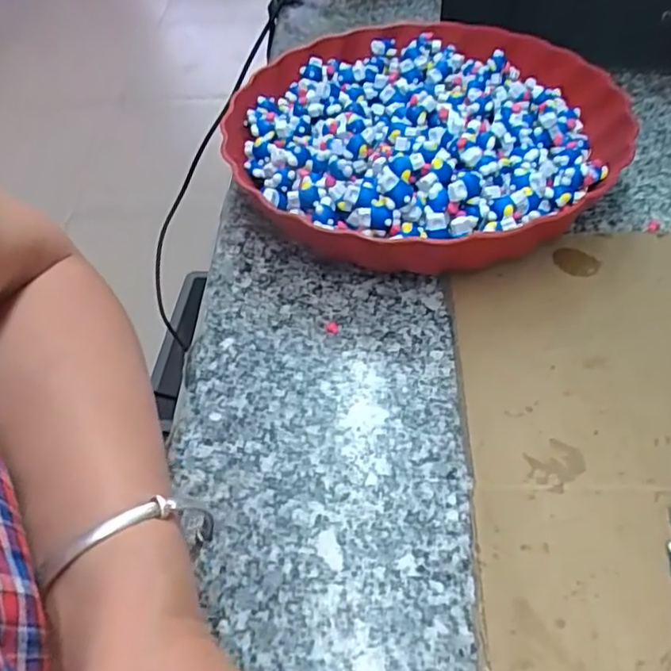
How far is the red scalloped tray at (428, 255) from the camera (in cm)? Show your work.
Opposite edges: (220, 153), (639, 126)
True span: about 27.3 cm
Span in pixels = sqrt((639 - 220)^2 + (153 - 126)^2) = 420 px
Focal length: about 610 px
Depth = focal length * true span / span in pixels = 610 * 27.3 / 420 = 39.6 cm
